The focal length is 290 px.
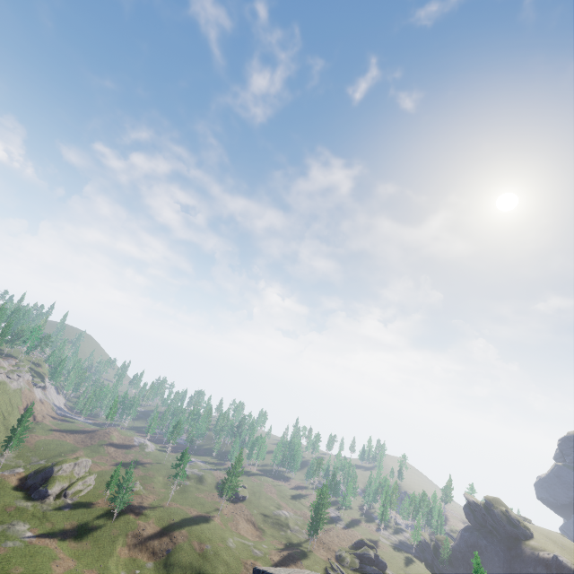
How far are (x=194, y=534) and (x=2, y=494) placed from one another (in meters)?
36.5

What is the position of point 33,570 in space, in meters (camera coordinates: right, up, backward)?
(-35.42, -39.69, -40.12)

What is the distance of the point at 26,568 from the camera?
40156mm

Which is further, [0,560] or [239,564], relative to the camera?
[239,564]

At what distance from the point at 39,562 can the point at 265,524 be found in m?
52.6

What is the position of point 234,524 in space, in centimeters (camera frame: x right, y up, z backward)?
(-1303, -5889, -7125)

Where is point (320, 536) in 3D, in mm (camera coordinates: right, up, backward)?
(8950, -66470, -76375)

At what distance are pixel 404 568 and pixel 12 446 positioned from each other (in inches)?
3834

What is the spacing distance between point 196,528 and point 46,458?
42.1 metres

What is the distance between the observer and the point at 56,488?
57.7 meters

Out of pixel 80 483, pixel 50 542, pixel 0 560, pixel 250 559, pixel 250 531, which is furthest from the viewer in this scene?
pixel 250 531

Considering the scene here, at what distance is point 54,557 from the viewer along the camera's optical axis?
145 feet

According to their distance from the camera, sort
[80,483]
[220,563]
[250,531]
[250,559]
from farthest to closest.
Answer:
[250,531] → [80,483] → [250,559] → [220,563]

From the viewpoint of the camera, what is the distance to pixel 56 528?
50.1 meters

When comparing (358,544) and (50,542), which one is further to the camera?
(358,544)

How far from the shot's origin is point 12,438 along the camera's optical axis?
206 ft

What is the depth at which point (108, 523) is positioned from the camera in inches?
2181

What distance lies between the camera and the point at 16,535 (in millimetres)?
45344

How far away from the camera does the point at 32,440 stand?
75.8m

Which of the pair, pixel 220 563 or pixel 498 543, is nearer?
pixel 220 563

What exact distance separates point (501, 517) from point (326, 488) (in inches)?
1940

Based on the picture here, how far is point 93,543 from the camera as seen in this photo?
50.5m

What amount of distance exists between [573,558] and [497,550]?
14845 mm
